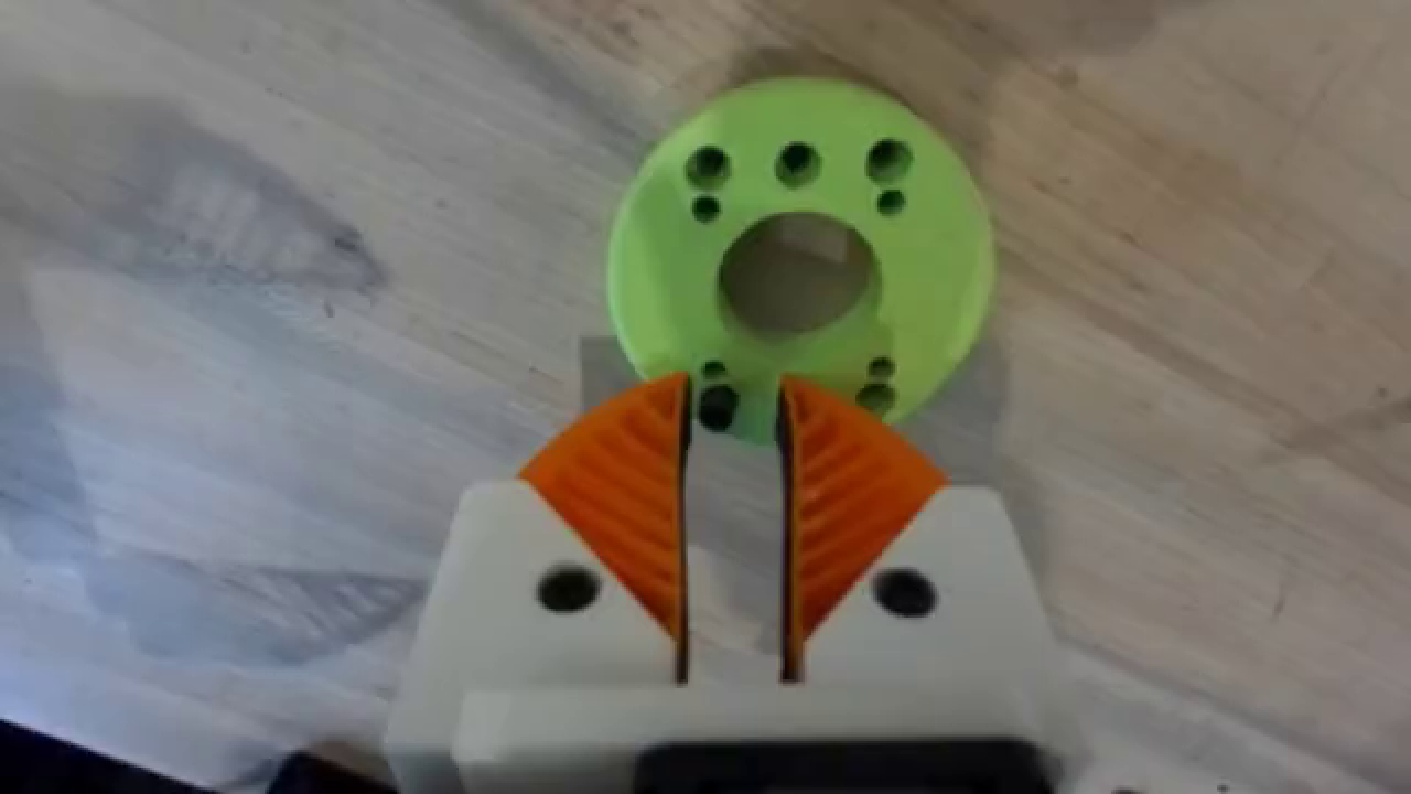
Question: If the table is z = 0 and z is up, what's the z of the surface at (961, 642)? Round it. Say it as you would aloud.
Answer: thirteen centimetres

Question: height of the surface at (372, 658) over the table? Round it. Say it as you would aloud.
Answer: zero centimetres

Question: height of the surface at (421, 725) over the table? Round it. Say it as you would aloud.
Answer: fifteen centimetres

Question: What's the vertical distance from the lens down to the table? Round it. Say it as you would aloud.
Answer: twenty centimetres

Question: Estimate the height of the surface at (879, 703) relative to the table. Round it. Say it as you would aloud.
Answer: fourteen centimetres

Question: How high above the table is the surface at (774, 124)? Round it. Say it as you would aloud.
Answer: two centimetres

